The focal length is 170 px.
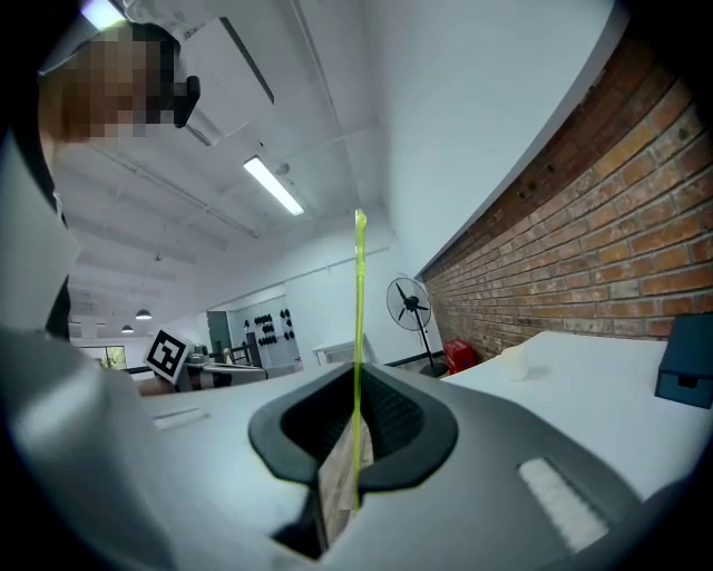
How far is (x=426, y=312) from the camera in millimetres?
2087

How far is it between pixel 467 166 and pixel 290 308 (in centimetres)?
339.4

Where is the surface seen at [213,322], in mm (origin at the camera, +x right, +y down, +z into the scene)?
(-4783, 1321, 4447)

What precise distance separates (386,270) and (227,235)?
371.7cm

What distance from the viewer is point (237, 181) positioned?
6.614ft

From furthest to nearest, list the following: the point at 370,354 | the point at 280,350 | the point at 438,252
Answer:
1. the point at 280,350
2. the point at 370,354
3. the point at 438,252

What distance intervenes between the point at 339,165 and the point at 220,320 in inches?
232.88

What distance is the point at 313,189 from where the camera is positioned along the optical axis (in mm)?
2579

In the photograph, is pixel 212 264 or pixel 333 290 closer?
pixel 333 290

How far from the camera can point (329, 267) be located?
3195 mm

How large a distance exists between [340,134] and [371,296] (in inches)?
99.63

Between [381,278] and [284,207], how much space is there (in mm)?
2335

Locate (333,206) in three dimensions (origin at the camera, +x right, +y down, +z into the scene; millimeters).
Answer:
(-507, -1505, 3166)

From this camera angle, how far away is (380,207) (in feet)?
10.439

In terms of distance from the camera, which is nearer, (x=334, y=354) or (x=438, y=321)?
(x=438, y=321)

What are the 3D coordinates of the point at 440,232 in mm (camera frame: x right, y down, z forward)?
(638, -393, 1221)

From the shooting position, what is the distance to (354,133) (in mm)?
1628

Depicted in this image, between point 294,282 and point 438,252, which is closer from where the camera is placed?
point 438,252

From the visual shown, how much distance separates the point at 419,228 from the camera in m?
1.679

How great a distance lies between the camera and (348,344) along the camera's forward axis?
8.258 feet

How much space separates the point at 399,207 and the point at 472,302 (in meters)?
1.557

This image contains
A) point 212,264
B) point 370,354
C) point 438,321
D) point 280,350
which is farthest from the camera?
point 280,350

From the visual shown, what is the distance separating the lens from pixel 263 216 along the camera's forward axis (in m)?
3.064
